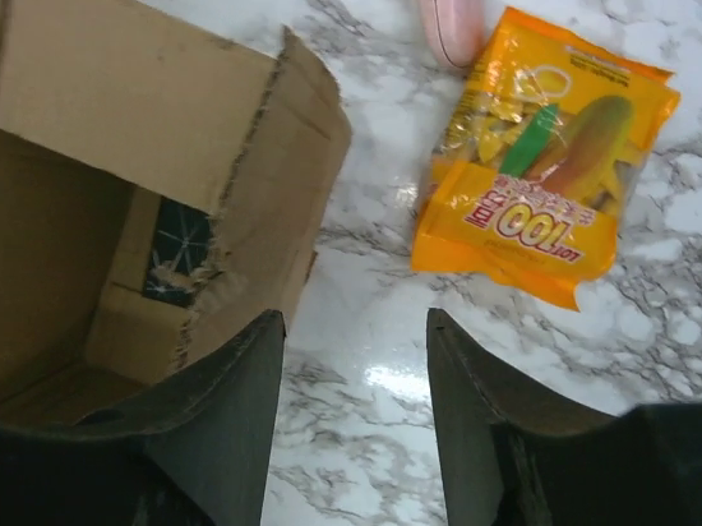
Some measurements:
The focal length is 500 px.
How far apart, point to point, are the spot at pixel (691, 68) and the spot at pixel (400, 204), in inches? 9.9
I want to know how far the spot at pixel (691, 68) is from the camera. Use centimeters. 37.4
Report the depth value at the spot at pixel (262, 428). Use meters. 0.121
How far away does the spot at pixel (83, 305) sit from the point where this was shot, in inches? 15.0
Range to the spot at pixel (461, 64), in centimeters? 37.5
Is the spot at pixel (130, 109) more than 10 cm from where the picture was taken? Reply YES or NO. YES.
